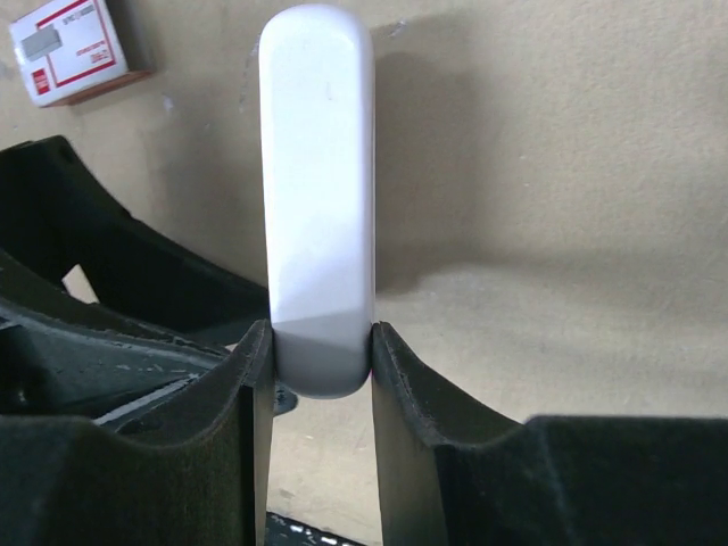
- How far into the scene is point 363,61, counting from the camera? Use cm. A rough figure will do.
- approximately 12 cm
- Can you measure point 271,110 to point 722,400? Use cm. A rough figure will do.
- approximately 16 cm
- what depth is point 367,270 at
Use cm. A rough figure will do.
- approximately 13 cm
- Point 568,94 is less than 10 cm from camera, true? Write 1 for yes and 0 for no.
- 0
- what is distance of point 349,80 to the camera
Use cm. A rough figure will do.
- approximately 12 cm
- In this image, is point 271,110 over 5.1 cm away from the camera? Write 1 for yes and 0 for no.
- 1
